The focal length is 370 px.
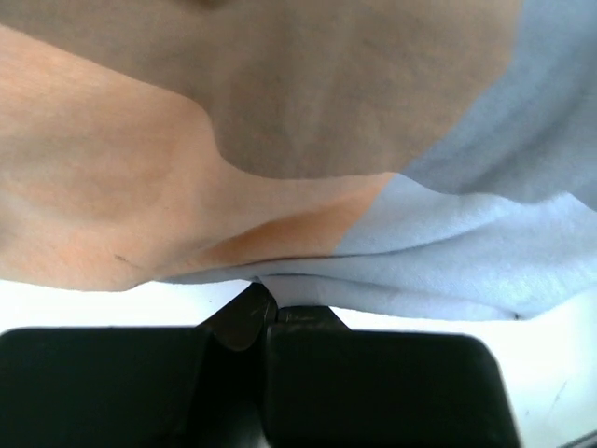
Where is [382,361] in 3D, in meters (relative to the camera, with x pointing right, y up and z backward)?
(0.008, -0.012, -0.032)

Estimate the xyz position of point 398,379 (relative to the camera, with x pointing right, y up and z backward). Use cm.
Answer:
(0.9, -1.3, -3.2)

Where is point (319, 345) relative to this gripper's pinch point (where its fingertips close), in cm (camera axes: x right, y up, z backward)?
(0.8, 0.6, 11.6)

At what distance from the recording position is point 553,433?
403 mm

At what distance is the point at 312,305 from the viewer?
96 millimetres

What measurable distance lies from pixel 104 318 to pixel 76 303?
0.060 ft

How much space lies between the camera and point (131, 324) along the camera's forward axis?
0.236 metres

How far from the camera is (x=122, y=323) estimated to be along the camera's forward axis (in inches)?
9.22

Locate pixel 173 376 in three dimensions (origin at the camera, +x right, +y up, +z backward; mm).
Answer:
(-11, -13, -33)

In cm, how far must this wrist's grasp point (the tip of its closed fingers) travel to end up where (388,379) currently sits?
11.9

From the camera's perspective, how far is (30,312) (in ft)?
0.715

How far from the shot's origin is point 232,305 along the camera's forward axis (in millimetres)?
95

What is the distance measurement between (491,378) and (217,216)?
12.9cm

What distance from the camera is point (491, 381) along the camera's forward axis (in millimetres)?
32

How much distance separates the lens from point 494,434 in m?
0.029

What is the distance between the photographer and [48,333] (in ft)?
0.113

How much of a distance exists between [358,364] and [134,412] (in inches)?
0.75
